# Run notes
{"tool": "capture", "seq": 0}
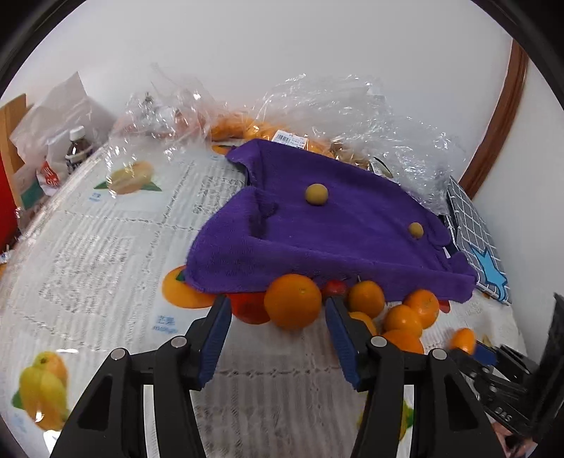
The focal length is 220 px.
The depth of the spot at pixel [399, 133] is 0.337m.
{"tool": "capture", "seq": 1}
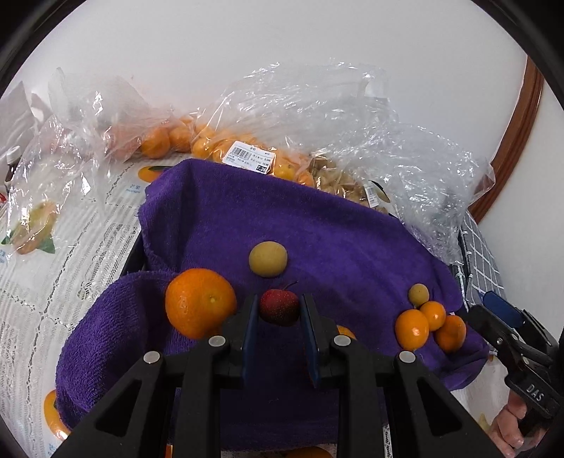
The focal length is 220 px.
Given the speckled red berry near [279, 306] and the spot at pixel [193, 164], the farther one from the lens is the spot at pixel [193, 164].
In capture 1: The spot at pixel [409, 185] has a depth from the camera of 0.270m.
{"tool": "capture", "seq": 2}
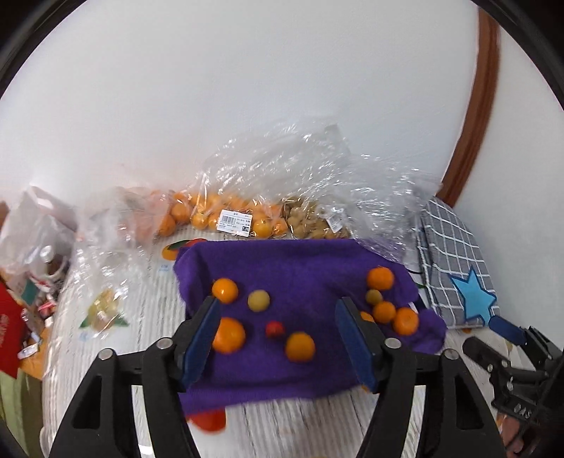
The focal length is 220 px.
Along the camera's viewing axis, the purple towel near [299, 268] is 0.333m out.
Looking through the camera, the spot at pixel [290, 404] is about 0.196m away.
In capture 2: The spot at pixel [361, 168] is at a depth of 0.330m.
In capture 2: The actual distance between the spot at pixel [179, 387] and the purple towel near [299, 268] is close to 0.282m.
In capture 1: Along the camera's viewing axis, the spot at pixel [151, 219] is 0.119m out.
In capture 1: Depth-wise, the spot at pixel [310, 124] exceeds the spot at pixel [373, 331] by 0.118m.
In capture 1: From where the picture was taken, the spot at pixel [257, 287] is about 0.152m away.
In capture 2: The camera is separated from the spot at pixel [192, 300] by 0.237m.
